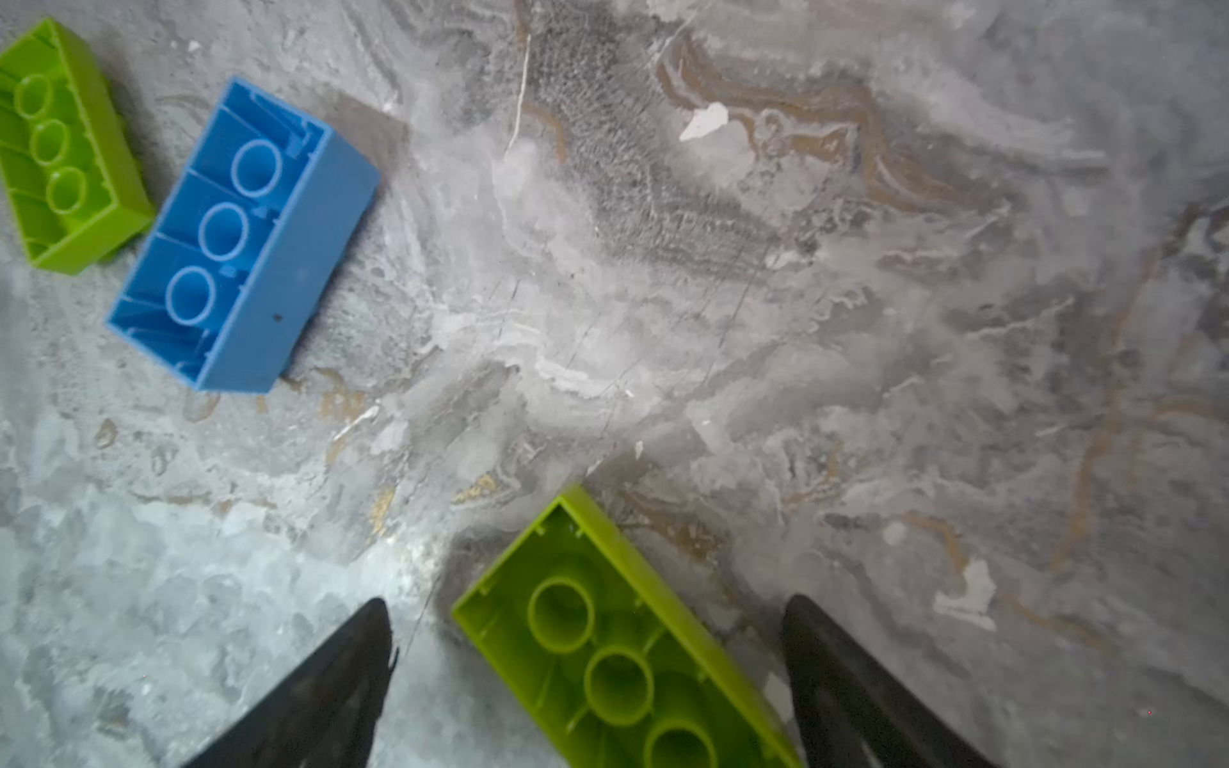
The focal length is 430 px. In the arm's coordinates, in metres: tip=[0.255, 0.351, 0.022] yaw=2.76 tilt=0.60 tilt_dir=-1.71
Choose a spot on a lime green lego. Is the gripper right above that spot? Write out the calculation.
Lime green lego: pixel (619, 671)
Going straight down, the gripper lands at: (592, 623)
Offset right in the picture ≈ 0.006 m
Offset up in the picture ≈ -0.007 m
Picture right, in the arm's axes = (cos(yaw), sin(yaw)) = (cos(2.76), sin(2.76)) = (-0.928, 0.372)
Picture up, in the arm's axes = (-sin(yaw), cos(yaw)) = (-0.372, -0.928)
Move = offset right × picture right + offset up × picture up = 0.006 × (-0.928, 0.372) + (-0.007) × (-0.372, -0.928) = (-0.003, 0.009) m
Target = tip + move = (0.255, 0.351) + (-0.003, 0.009) = (0.252, 0.360) m
Distance to move = √((-0.003)² + 0.009²) = 0.009 m
Lined up (within 0.02 m)? 0.009 < 0.02, so yes
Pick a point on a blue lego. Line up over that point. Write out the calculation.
Blue lego: pixel (233, 233)
Going straight down, the gripper lands at: (592, 623)
Offset right in the picture ≈ -0.090 m
Offset up in the picture ≈ 0.084 m
Picture right, in the arm's axes = (cos(yaw), sin(yaw)) = (cos(2.76), sin(2.76)) = (-0.928, 0.372)
Picture up, in the arm's axes = (-sin(yaw), cos(yaw)) = (-0.372, -0.928)
Move = offset right × picture right + offset up × picture up = -0.090 × (-0.928, 0.372) + 0.084 × (-0.372, -0.928) = (0.052, -0.111) m
Target = tip + move = (0.255, 0.351) + (0.052, -0.111) = (0.307, 0.240) m
Distance to move = √(0.052² + (-0.111)²) = 0.123 m
Already lined up (within 0.02 m)? 0.123 ≥ 0.02, so no
